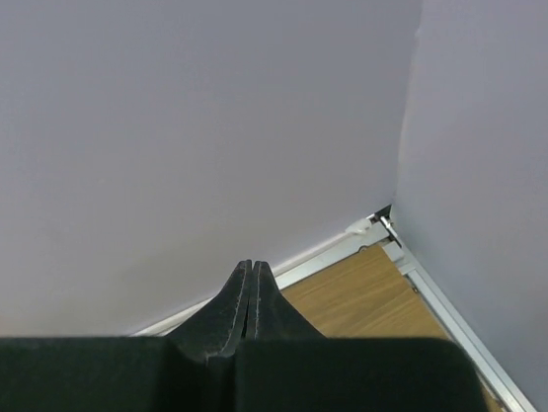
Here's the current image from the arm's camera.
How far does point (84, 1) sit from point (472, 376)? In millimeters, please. 223 mm.
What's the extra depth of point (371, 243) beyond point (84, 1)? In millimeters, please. 240 mm.
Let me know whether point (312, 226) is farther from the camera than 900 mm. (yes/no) No.
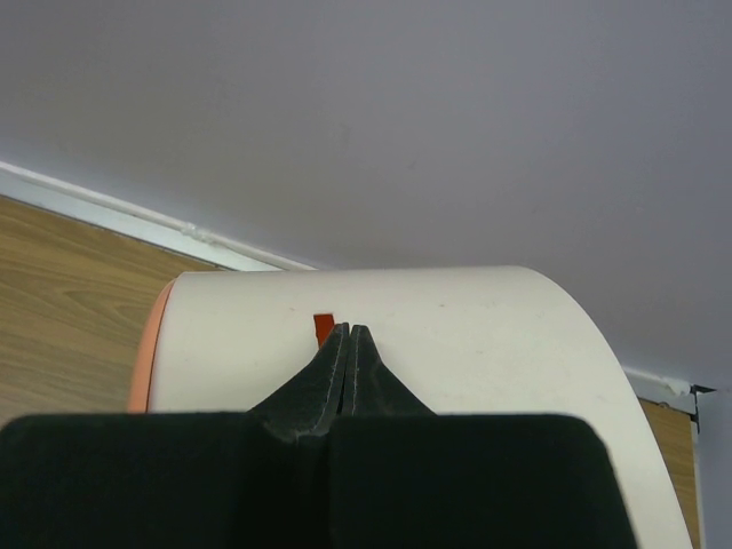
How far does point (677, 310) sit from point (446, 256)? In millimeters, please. 191 mm.
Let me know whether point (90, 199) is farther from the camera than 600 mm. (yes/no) No.
